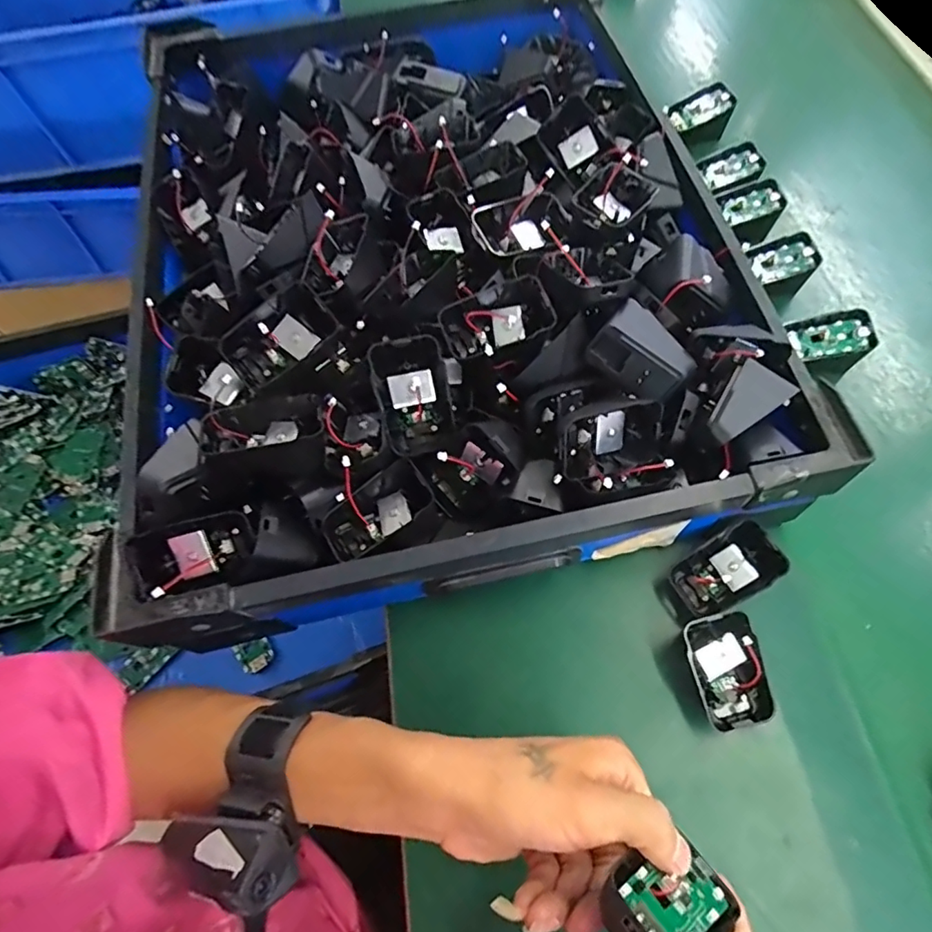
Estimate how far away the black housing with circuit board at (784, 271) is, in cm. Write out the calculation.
Opposite edges: (757, 280), (818, 250)
Real span ≈ 6.3 cm
Span in pixels = √((818 − 757)² + (280 − 250)²) = 68 px
Focal length ≈ 530 px
Depth = focal length × real span / span in pixels = 530 × 6.3 / 68 = 49.1 cm
